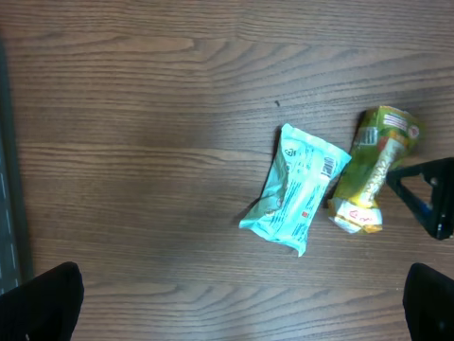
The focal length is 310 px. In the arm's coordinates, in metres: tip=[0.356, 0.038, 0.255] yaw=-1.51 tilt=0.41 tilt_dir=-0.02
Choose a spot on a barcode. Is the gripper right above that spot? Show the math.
Barcode: at (328, 161)
Going straight down, the gripper lands at: (230, 188)
Offset right in the picture ≈ 0.105 m
Offset up in the picture ≈ 0.033 m
Picture right, in the arm's axes = (cos(yaw), sin(yaw)) = (cos(-1.51), sin(-1.51)) = (0.061, -0.998)
Picture up, in the arm's axes = (-sin(yaw), cos(yaw)) = (0.998, 0.061)
Move = offset right · picture right + offset up · picture up = 0.105 · (0.061, -0.998) + 0.033 · (0.998, 0.061) = (0.039, -0.103) m
Goal = tip + move = (0.356, 0.038) + (0.039, -0.103) = (0.395, -0.065) m
Length of the move = √(0.039² + (-0.103)²) = 0.110 m
Lined up (within 0.02 m)? 0.110 ≥ 0.02, so no
